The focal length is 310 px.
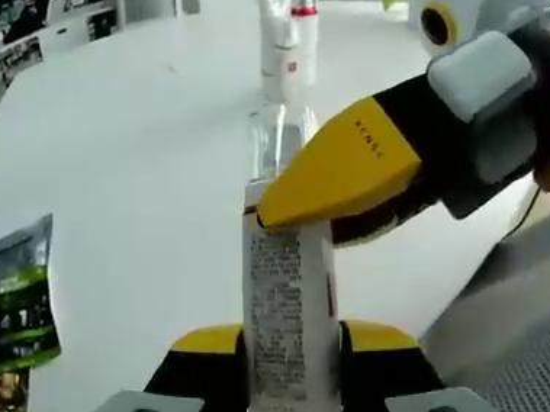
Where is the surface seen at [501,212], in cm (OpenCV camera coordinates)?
(23.5, 1.1, 25.9)

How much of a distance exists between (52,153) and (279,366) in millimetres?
423

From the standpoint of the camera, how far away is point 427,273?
219 mm

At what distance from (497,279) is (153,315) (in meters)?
0.268

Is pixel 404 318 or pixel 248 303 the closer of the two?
pixel 248 303

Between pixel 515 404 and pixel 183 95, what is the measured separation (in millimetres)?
520

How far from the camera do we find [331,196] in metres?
0.082

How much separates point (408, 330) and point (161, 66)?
603mm

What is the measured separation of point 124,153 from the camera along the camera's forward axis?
334mm

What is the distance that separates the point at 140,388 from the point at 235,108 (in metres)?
0.351

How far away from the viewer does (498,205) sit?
266mm

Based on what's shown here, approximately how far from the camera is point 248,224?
0.335 feet

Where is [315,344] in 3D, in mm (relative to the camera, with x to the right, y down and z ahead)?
(11, 40, 83)

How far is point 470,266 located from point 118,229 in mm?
309

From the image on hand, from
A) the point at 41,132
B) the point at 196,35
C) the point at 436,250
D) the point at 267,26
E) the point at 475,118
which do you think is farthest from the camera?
the point at 196,35

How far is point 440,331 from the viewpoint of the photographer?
0.182 meters

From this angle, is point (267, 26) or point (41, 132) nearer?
point (267, 26)

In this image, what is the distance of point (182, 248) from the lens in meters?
0.241

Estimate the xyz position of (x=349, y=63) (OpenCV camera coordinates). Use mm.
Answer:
(142, -277, 541)

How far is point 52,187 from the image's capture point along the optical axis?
0.962 feet

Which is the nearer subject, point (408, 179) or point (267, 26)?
point (408, 179)

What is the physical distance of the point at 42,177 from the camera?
0.306m

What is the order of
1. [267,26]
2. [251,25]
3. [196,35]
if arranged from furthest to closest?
[251,25]
[196,35]
[267,26]
